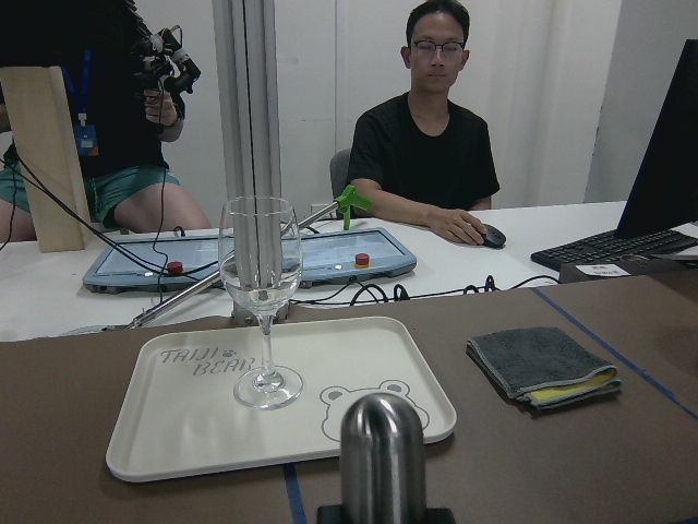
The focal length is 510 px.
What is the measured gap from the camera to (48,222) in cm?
113.5

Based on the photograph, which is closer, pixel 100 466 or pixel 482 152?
pixel 100 466

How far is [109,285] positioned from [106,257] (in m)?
0.140

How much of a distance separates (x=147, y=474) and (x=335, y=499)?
152 mm

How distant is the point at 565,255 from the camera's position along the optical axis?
1124mm

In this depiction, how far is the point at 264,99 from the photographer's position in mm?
548

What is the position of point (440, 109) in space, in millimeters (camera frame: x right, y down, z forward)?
(276, -474, 1549)

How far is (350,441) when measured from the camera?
149 mm

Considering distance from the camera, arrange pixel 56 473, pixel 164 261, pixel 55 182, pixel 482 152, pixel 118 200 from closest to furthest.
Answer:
pixel 56 473, pixel 164 261, pixel 55 182, pixel 118 200, pixel 482 152

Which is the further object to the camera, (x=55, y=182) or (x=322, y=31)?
(x=322, y=31)

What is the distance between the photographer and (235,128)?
1.818ft

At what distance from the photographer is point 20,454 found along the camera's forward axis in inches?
17.12

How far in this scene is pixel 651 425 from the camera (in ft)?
1.574

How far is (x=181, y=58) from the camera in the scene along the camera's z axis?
3.755 ft

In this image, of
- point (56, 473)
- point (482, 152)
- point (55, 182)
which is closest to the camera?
point (56, 473)

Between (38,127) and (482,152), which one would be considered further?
(482,152)

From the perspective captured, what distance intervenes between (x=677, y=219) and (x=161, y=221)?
120.3cm

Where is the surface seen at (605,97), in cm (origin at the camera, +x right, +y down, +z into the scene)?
(104.9, -68.5, 207.4)

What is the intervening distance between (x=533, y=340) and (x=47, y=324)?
30.37 inches

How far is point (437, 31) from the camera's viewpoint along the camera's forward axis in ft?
4.633

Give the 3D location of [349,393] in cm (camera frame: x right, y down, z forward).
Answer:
(0.0, 13.1, 51.9)

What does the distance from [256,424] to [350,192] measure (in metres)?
0.854

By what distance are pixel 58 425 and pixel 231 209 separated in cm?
25.9
